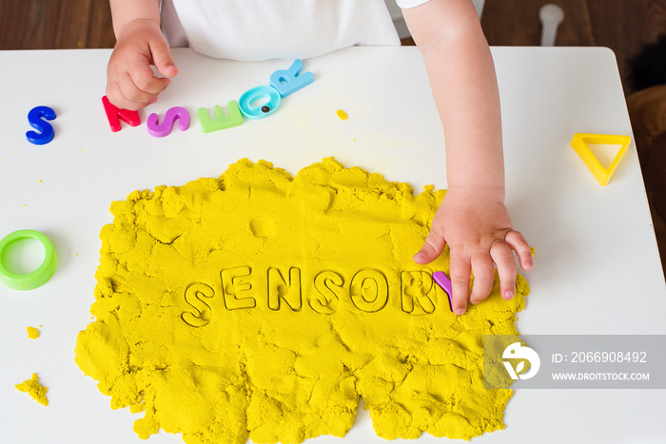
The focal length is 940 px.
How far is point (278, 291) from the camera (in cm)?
83.4
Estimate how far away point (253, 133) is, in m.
0.912
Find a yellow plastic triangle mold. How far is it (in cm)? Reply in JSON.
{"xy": [593, 160], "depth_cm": 88.6}
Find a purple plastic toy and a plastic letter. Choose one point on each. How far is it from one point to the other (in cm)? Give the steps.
Purple plastic toy: pixel (168, 122), depth ≈ 90.6 cm
Plastic letter: pixel (220, 118), depth ≈ 91.2 cm
Difference in the image plane ≈ 4.9 cm
Depth difference = 91.2 - 90.6 = 0.6 cm
Distance = sqrt(difference in the image plane^2 + depth difference^2) = sqrt(4.9^2 + 0.6^2) = 4.9 cm
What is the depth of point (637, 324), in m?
0.827
